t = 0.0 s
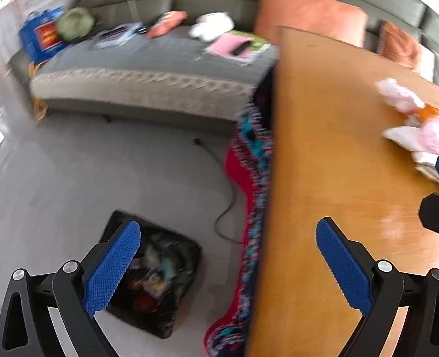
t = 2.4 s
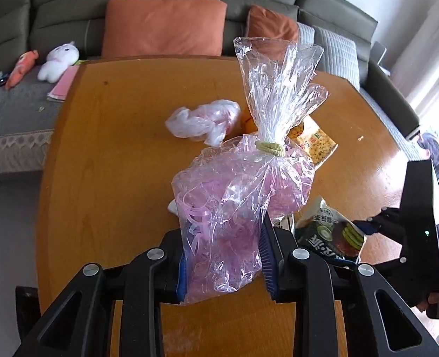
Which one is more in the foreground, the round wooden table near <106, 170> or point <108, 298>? Point <108, 298> is the nearer one.
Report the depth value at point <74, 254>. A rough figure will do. Approximately 18 centimeters.
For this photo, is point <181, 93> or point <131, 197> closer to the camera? Point <131, 197>, it seems.
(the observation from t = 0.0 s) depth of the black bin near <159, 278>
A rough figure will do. The black bin near <159, 278> sits about 72 centimeters away.
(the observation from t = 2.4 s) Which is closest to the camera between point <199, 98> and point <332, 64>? Point <199, 98> is closer.
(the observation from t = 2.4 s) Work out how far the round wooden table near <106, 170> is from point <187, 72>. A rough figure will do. About 25 centimeters, straight-line.
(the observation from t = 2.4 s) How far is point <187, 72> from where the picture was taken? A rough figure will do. Estimated at 38 centimeters.
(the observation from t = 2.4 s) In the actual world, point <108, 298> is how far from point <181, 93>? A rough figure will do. Looks like 33 centimeters.
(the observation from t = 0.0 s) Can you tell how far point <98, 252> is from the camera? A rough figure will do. Point <98, 252> sits about 8 centimeters away.
